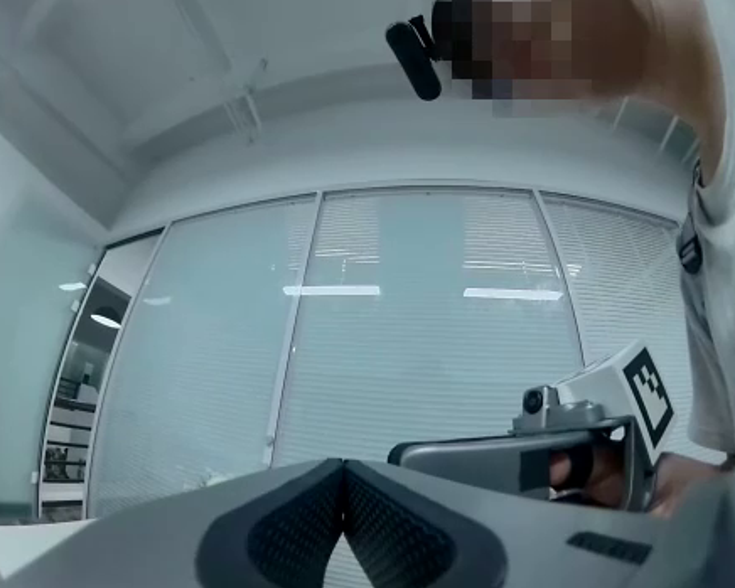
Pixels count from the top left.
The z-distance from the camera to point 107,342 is 166 cm.
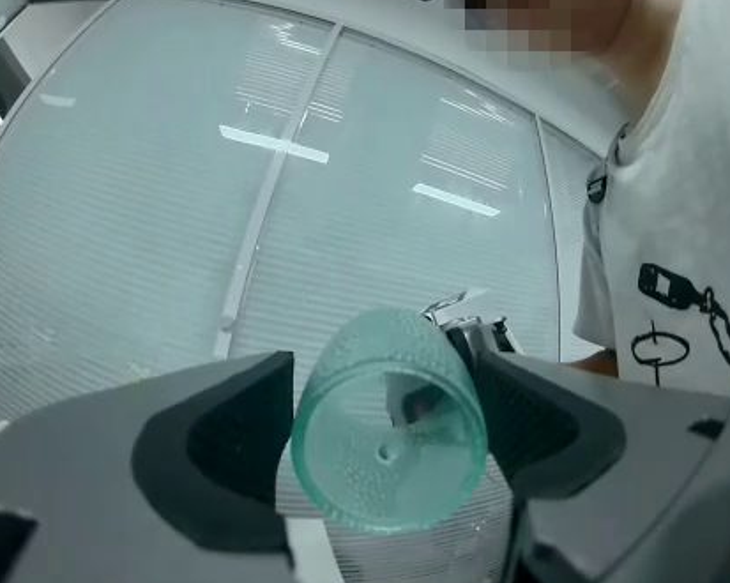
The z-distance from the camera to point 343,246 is 68 cm.
